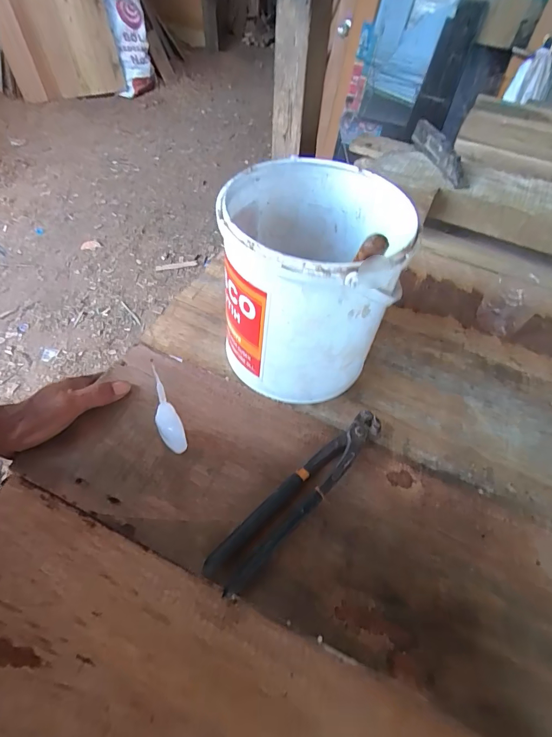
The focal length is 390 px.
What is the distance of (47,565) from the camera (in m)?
0.33

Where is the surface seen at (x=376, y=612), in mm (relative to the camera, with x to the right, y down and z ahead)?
(83, 201, 323)

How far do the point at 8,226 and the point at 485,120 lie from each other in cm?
224.1

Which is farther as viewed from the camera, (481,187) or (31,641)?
(481,187)

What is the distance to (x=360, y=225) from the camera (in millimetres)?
437

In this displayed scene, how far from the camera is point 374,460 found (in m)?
0.41

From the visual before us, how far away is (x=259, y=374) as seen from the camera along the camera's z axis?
0.42 meters

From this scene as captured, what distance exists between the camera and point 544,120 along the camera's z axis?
43.94 inches

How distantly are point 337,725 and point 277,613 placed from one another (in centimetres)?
8.0

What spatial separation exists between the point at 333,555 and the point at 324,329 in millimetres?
201

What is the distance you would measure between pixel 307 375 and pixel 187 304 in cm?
22.0

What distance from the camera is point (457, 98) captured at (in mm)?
2073

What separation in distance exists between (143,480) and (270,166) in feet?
1.09

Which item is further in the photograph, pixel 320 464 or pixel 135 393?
pixel 135 393

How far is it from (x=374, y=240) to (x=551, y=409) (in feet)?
1.06

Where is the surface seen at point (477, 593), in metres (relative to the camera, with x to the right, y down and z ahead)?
(0.174, 0.194, 0.338)

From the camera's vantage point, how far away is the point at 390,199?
397 mm

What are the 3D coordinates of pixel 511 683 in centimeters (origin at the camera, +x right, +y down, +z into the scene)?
(18.2, 24.3, 30.1)

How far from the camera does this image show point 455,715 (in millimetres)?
288

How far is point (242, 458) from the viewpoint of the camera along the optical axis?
39.9 cm

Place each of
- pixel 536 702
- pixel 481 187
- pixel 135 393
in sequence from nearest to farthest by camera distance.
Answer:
1. pixel 536 702
2. pixel 135 393
3. pixel 481 187

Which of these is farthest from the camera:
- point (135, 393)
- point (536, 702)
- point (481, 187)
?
point (481, 187)
